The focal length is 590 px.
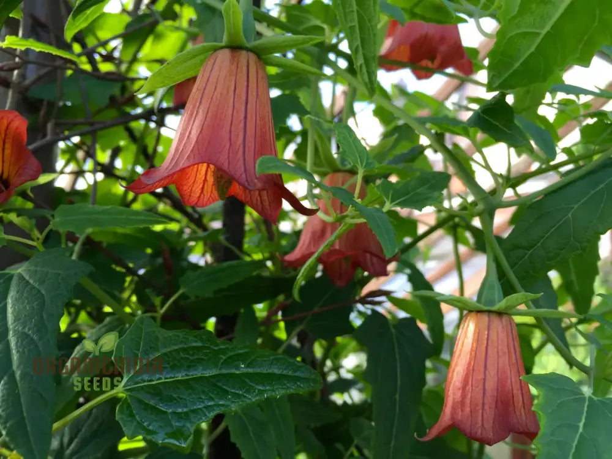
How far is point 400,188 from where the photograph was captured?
31 cm

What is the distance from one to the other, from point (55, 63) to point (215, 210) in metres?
0.20

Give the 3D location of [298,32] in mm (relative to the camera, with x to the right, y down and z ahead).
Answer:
(-5, -134, 400)

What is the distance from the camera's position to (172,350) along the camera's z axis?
298 mm

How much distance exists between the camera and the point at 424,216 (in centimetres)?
212

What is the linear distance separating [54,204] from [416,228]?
349mm

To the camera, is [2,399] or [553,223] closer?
[2,399]

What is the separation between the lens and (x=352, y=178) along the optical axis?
392mm

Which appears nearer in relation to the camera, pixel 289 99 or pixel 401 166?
pixel 401 166

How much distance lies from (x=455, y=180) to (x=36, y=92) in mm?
1789

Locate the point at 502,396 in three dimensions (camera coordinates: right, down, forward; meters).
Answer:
(0.11, 0.09, 0.32)

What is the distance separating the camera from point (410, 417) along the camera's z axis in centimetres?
41

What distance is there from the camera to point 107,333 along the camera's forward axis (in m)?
0.38

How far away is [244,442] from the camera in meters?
0.37

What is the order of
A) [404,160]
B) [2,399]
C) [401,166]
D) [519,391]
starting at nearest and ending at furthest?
[2,399]
[519,391]
[401,166]
[404,160]

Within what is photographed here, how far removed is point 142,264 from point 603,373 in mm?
368

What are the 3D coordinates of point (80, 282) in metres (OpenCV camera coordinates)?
(-0.15, 0.03, 0.38)

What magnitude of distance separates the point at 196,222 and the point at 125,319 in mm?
171

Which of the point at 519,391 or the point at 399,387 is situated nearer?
the point at 519,391

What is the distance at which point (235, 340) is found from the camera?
0.42 meters

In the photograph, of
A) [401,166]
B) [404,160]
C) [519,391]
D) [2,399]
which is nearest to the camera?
[2,399]

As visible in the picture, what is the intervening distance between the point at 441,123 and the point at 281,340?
0.84 feet

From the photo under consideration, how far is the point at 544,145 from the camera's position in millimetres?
406
